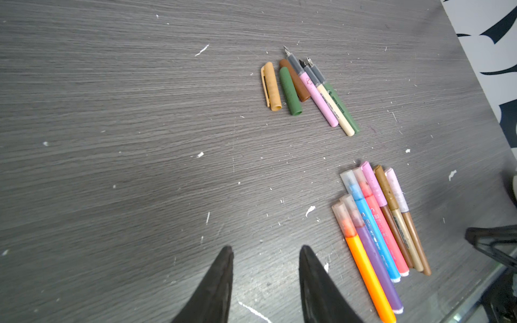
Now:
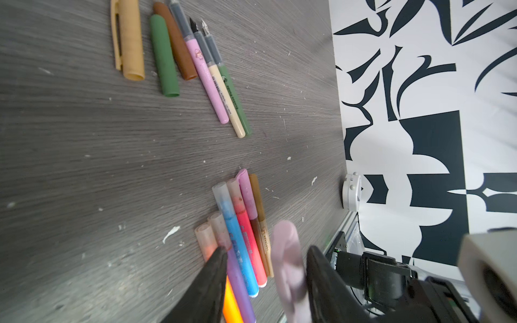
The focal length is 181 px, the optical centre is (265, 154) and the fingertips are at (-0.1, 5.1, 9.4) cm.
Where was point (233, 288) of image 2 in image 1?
[372, 265]
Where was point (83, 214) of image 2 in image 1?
[264, 190]
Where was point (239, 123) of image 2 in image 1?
[347, 124]
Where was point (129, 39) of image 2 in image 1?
[272, 87]
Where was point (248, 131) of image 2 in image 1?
[356, 130]
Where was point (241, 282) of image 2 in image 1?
[380, 262]
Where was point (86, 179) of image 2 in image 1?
[263, 171]
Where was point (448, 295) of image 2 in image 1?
out of view
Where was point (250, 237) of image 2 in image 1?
[381, 220]
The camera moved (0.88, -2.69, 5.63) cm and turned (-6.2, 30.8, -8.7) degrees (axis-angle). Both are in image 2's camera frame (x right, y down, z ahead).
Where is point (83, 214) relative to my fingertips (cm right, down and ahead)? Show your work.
Match in image 1: (264, 190)
Lens distortion: small
With the camera's turn undone = (264, 190) rotated by (6.2, -30.8, 8.7) degrees = (152, 165)
Parallax in x = 152 - 83 = 69 px
Pixels from centre = 152 - 265 = -113 px
Depth = (focal length * move right - pixels from centre * move ahead) / parallax = (181 * 0.88 - (-113) * 5.63) / 69 = (159.28 - (-636.19)) / 69 = 795.47 / 69 = 11.5 cm
Right of the camera: about -11.6 cm
Down from the camera: about 3.6 cm
From the fingertips = (right, down, depth) - fingertips = (-11.6, 3.6, 11.5) - (-0.1, 5.1, 9.4) = (-11.5, -1.5, 2.1) cm
If I closed now, would that point be between the fingertips? no
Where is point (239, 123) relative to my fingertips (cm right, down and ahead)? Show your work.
Match in image 1: (347, 124)
Lens distortion: small, but non-square pixels can throw off triangulation
Depth by eye: about 21.8 cm
Right of the camera: about -3.1 cm
Down from the camera: about -3.5 cm
From the fingertips = (right, down, depth) - fingertips = (-3.1, -3.5, 21.8) - (-0.1, 5.1, 9.4) = (-3.0, -8.6, 12.4) cm
If I closed now, would that point be between the fingertips? no
